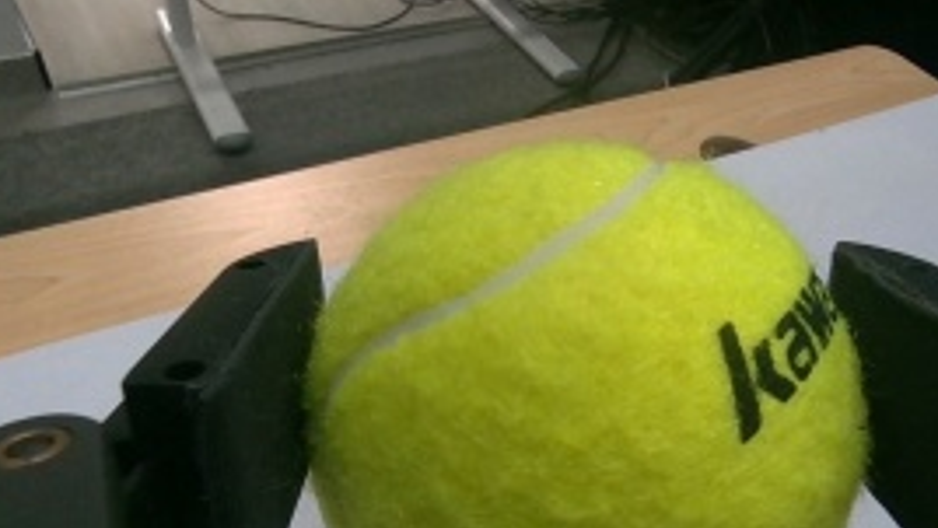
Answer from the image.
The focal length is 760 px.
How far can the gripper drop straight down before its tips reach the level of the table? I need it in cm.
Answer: About 17.5 cm
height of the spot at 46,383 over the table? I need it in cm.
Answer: About 0.0 cm
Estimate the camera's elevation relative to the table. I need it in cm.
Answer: About 25.2 cm
